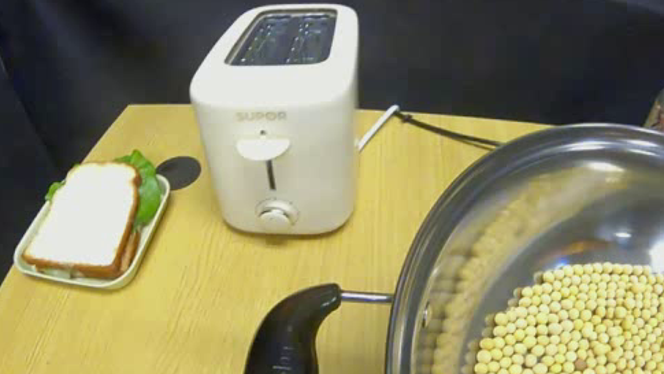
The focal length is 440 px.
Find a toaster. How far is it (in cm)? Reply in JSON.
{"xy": [275, 78], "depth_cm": 29.4}
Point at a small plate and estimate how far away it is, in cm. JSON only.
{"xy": [39, 273], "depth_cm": 31.4}
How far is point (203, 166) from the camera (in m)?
0.451
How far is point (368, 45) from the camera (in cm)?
57.4
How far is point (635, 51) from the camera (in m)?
0.534
